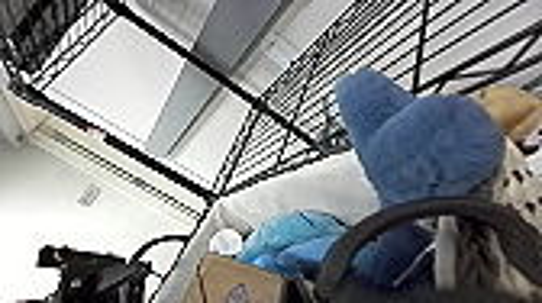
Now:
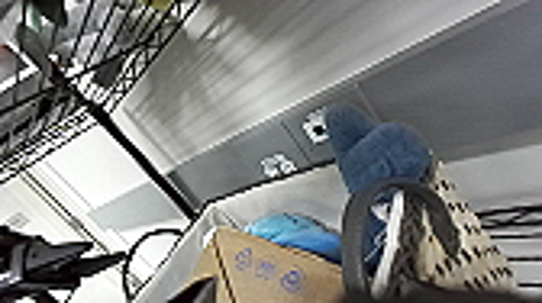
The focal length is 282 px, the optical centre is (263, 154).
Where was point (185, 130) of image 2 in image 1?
out of view
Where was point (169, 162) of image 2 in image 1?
[189, 42]
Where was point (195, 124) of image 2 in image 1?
out of view
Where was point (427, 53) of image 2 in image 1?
out of view
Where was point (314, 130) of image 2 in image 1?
out of view
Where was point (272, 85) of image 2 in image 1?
out of view
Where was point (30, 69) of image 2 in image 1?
out of view
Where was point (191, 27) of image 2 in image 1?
out of view
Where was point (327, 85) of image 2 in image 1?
out of view
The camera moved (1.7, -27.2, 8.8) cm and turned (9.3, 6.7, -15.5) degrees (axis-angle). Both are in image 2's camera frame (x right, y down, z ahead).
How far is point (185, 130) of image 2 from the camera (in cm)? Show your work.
Same point in image 1: out of view, so can't triangulate
Depth by eye ~ 62.7 cm
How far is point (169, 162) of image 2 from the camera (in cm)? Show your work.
Same point in image 1: (189, 42)
Lens distortion: small
Without the rotation = (189, 42) rotated by (-9.3, -6.7, 15.5) degrees = (184, 70)
Shift in y = 70 - 162 = -92 px
Pixels from centre = 70 - 154 = -84 px
Depth = (focal length * move down - pixels from centre * move ahead) / shift = (282 * (-27.2) - (-84) * 8.8) / (-92) = (-7670.4 - (-739.2)) / (-92) = -6931.2 / (-92) = 75.3 cm
